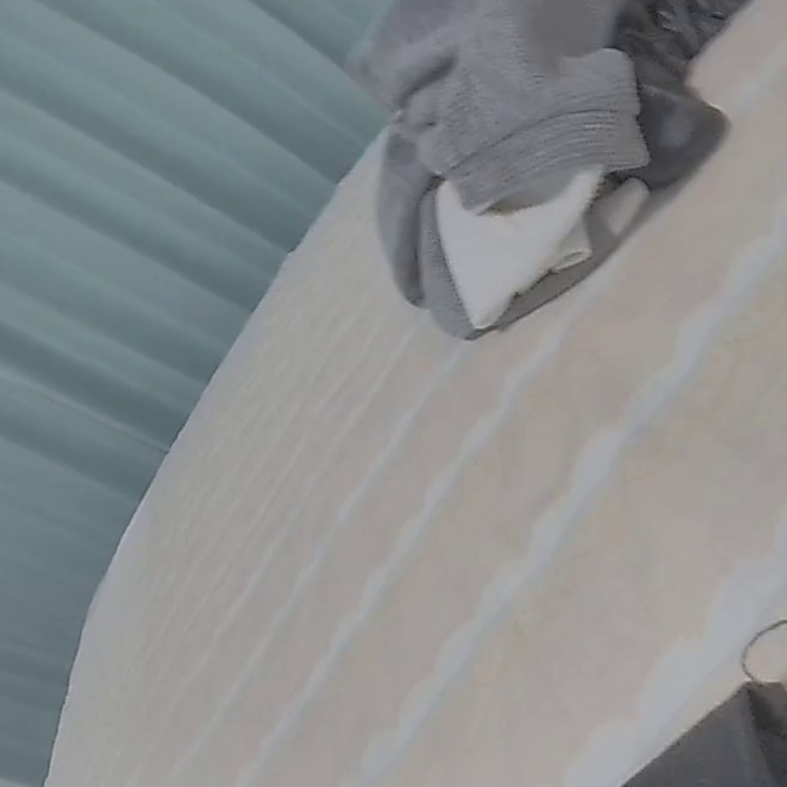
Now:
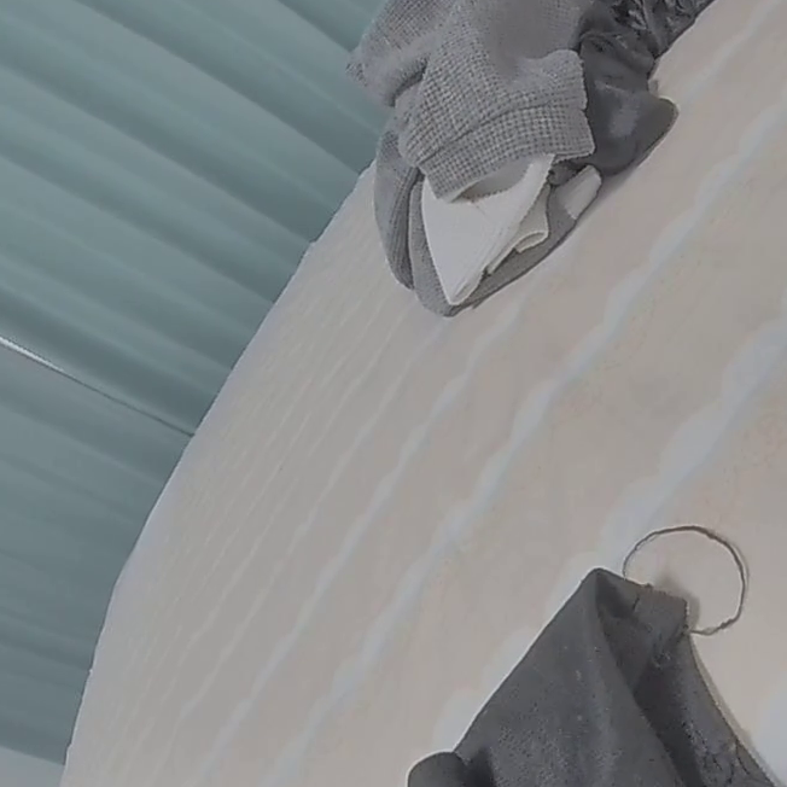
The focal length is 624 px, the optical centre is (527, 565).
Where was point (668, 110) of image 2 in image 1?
[718, 120]
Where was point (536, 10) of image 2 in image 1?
[570, 5]
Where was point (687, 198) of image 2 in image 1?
[762, 221]
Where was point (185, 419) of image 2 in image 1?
[158, 436]
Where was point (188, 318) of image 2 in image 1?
[162, 331]
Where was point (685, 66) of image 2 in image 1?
[728, 73]
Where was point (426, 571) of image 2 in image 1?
[475, 640]
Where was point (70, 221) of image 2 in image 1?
[39, 232]
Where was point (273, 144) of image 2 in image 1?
[248, 151]
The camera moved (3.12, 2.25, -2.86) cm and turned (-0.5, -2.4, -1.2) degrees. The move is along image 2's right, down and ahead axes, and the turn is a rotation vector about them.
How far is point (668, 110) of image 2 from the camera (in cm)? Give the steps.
In image 1: (718, 120)
Lens distortion: too large to triangulate
Depth ≈ 25.3 cm
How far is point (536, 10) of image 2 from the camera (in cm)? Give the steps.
In image 1: (570, 5)
Lens distortion: too large to triangulate
Depth ≈ 25.5 cm
